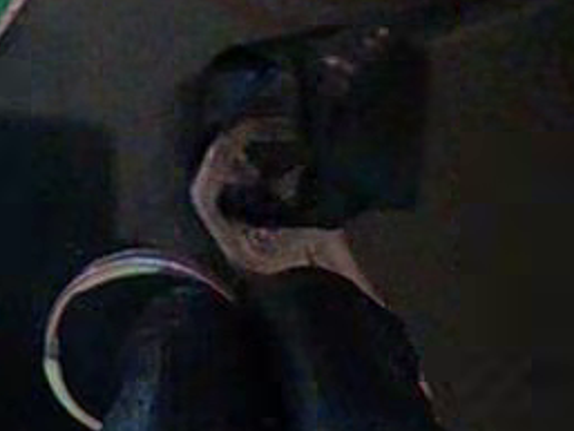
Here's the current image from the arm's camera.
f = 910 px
Please give distance of the surface at (548,193) from the surface at (398,94). I need it in cm. Return JSON.
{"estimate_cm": 2.9}
How much distance separates the camera from the surface at (56,3)? I need it in cm. Return JSON.
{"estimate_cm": 10.7}
How far is the surface at (496,48) away from the surface at (56,3)? I need it in cm. Return JSON.
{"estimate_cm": 5.9}
If you stretched a string from the surface at (432,97) straight to the surface at (257,85), how long would it be? I need it in cm. Return JSON.
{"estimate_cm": 2.6}
